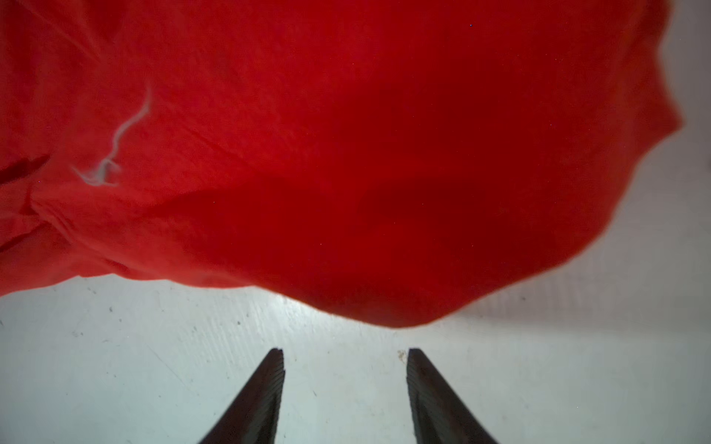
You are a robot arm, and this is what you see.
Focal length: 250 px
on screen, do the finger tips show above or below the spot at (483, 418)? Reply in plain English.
The finger tips appear above the spot at (483, 418) in the image.
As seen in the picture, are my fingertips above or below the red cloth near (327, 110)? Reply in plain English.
In the picture, the fingertips are below the red cloth near (327, 110).
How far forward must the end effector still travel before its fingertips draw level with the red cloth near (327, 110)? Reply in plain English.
To be level with the red cloth, the gripper must still advance 1.6 inches.
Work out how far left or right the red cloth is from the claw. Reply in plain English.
I need to move sideways to line up with the red cloth, and the move is 0.2 inches left.
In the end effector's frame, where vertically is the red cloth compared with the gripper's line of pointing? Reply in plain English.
The tool-frame vertical offset from the gripper line to the red cloth comes out to 3.1 inches up.
